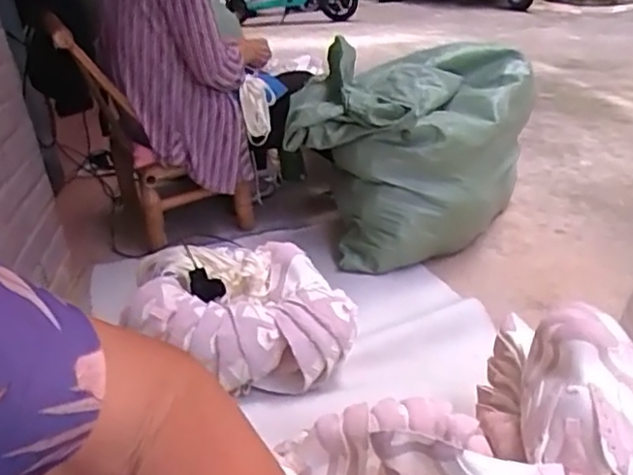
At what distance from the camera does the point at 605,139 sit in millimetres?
2284

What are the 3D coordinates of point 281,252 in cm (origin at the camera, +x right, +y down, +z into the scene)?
(-7.0, 3.0, 125.2)

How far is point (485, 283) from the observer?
1.503 meters

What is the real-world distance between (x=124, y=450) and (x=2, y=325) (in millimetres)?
83

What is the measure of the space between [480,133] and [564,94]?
4.865ft

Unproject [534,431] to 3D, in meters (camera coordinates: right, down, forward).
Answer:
(0.259, 0.231, 0.752)

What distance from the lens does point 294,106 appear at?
1.404 meters

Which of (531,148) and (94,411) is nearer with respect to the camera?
(94,411)

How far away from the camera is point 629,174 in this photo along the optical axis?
2006 mm

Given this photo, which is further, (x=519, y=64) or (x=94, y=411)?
(x=519, y=64)

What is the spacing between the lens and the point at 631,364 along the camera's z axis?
755 millimetres

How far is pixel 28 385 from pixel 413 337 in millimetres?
1075

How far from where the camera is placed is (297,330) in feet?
3.563

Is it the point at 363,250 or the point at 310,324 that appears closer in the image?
the point at 310,324

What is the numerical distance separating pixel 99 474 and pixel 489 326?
3.445 feet

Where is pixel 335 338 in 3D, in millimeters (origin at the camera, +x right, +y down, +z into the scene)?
(34, 175, 1091)

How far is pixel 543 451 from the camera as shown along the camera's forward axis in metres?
0.724

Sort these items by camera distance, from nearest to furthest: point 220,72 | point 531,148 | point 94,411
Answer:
point 94,411, point 220,72, point 531,148

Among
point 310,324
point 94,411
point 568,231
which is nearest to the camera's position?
point 94,411

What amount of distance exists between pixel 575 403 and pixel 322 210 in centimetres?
113.8

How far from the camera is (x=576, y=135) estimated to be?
2.363 m

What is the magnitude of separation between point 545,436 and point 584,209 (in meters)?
1.178

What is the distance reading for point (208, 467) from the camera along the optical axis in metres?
0.274
